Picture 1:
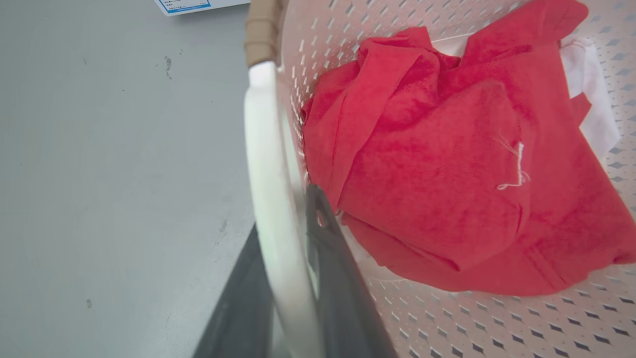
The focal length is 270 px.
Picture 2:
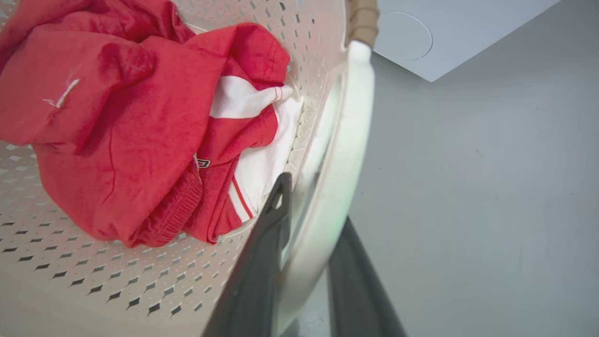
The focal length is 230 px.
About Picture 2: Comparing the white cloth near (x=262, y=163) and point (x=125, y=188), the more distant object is the white cloth near (x=262, y=163).
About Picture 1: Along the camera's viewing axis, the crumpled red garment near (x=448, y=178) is 7.4 inches out.
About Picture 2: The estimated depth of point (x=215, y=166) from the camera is 8.5 inches.
